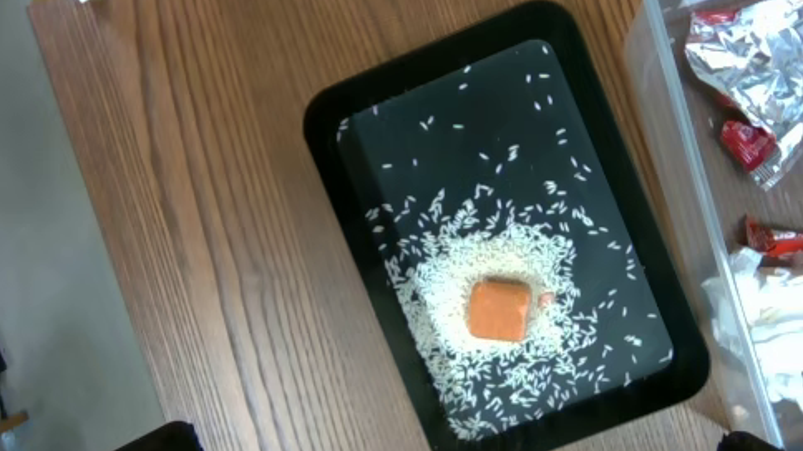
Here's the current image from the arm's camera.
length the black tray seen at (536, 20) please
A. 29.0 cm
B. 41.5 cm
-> A
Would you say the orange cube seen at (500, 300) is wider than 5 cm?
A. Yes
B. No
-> B
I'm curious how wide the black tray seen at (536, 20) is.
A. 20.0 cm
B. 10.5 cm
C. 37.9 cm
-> A
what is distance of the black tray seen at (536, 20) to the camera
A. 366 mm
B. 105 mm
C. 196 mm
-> A
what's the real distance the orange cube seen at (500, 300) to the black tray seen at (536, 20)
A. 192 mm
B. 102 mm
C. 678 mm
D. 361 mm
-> A
